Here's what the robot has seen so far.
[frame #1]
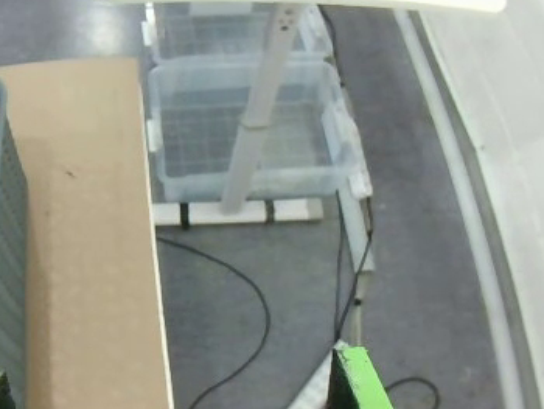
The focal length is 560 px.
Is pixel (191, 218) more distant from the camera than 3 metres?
No.
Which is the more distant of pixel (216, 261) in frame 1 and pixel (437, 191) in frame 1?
Pixel (437, 191) in frame 1.
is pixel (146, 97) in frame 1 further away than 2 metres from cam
No.
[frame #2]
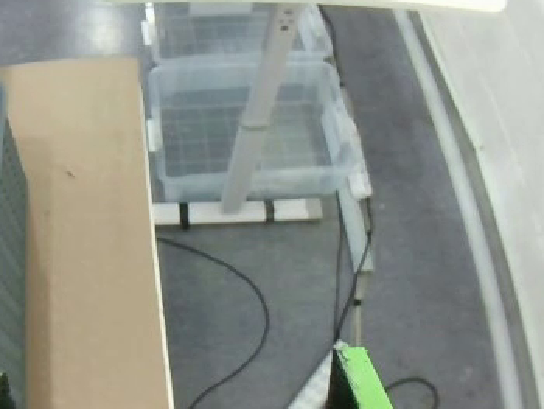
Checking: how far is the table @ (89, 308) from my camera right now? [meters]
Approximately 0.45 metres.
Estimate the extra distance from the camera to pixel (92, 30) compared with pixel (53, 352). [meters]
Approximately 1.26 metres.
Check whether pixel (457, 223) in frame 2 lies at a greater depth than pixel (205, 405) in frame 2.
Yes.
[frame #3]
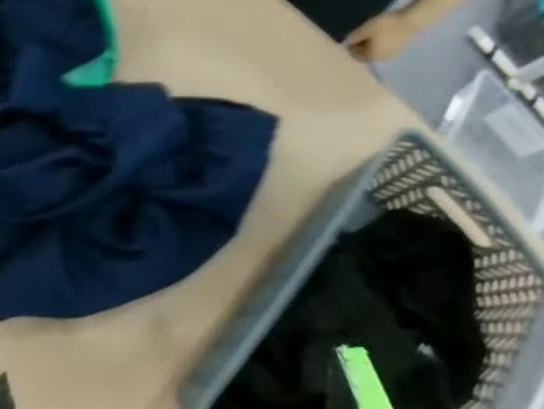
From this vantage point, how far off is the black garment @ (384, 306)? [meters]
Approximately 0.41 metres.
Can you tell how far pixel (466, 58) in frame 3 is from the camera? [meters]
Approximately 1.89 metres.
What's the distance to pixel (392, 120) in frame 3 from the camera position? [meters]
Approximately 0.61 metres.
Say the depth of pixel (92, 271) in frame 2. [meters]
Approximately 0.46 metres.
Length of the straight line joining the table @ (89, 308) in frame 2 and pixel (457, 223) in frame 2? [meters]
Approximately 1.35 metres.
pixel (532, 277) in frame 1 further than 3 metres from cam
No.
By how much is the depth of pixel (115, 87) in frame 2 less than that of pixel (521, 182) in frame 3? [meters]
1.30 metres.
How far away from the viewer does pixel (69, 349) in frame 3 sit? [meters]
Approximately 0.44 metres.
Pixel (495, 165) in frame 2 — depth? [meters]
Approximately 1.55 metres.
